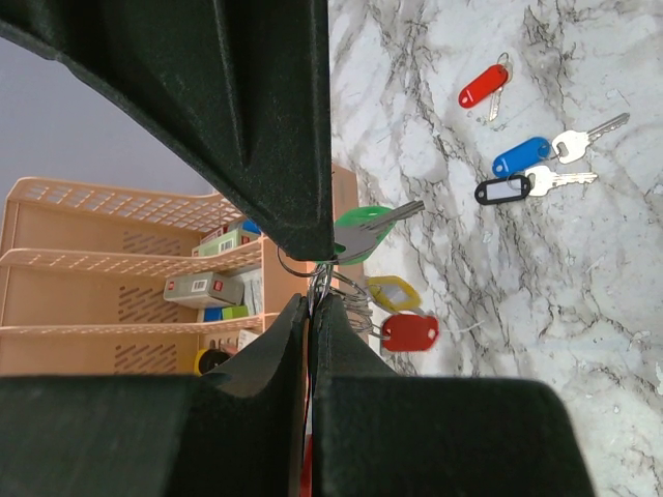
Pick the farther one: point column 31, row 327 or point column 262, row 154. point column 31, row 327
Pick the farther one: point column 209, row 236 or point column 407, row 193. point column 209, row 236
Pick the farther one: point column 127, row 321 or point column 454, row 372. point column 127, row 321
distance camera point column 496, row 48
(in cm) Number only. 37.3
In three-dimensional space, how far apart are point column 496, row 48 and point column 209, row 236 in cm? Number only. 46.6
Estimate the distance that separates point column 454, row 372 and point column 31, row 327. (in cm) Number only. 44.1
